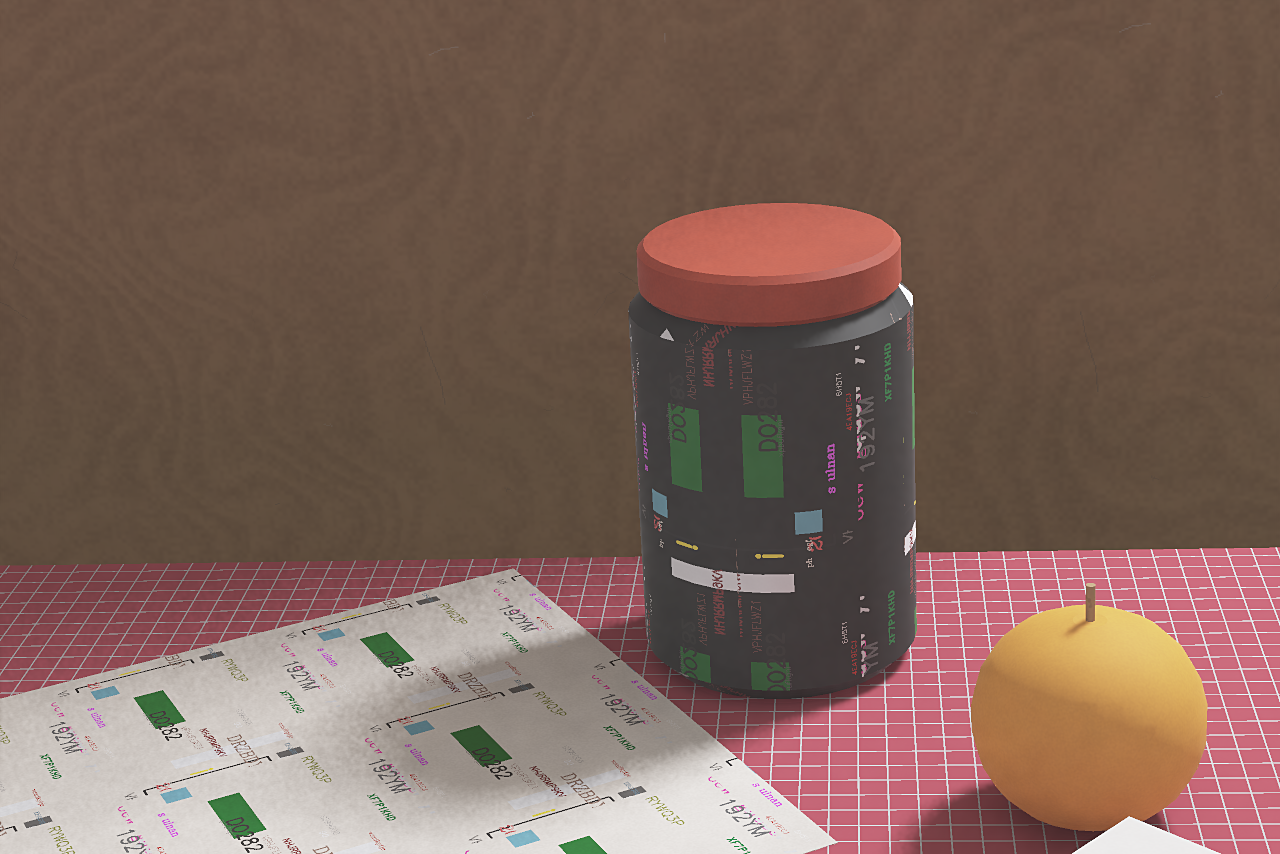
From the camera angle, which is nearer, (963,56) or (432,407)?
(963,56)

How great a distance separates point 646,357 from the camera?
703 millimetres

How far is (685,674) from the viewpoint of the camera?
730 millimetres

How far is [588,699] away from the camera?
2.396 ft

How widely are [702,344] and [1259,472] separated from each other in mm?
325

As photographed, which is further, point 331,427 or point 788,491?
point 331,427

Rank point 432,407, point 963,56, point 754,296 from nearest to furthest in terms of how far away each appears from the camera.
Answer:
point 754,296, point 963,56, point 432,407

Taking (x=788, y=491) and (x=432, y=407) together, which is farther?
(x=432, y=407)

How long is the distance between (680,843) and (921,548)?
317mm

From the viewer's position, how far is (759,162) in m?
0.894

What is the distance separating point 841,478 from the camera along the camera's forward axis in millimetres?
697

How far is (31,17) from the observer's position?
2.938 feet

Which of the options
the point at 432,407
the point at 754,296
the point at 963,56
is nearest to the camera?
the point at 754,296

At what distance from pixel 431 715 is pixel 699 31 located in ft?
0.944

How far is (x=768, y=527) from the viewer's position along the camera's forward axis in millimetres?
698

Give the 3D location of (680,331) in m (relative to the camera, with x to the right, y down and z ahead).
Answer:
(0.012, -0.027, 0.690)

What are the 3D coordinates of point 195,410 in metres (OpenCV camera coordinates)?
(-0.174, -0.006, 0.948)

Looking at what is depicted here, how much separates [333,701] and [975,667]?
0.642 feet

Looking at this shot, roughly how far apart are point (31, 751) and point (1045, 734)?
0.301 m

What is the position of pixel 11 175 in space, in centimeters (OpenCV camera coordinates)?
(-23.8, -9.5, 91.9)

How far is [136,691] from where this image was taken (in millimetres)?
751

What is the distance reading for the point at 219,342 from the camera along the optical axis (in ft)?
3.073

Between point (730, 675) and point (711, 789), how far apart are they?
5.1cm
